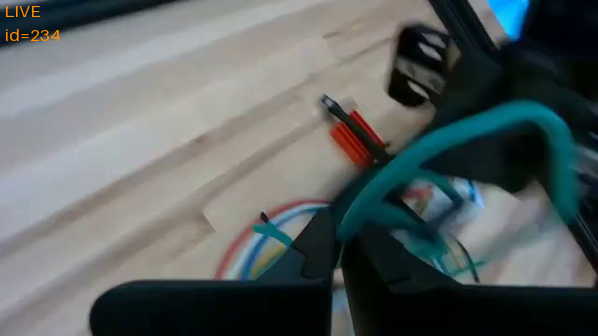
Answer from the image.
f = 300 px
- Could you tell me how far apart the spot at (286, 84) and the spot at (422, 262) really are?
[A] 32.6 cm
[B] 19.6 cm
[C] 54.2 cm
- A
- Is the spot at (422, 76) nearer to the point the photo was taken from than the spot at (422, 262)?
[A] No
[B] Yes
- A
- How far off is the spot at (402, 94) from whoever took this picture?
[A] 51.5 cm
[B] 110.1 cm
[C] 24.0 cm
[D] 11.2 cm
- C
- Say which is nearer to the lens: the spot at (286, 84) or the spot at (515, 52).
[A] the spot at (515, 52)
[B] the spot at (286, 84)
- A
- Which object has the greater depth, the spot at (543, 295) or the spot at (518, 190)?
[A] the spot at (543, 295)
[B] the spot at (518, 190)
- B
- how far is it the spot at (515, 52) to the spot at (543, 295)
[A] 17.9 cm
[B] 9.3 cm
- A
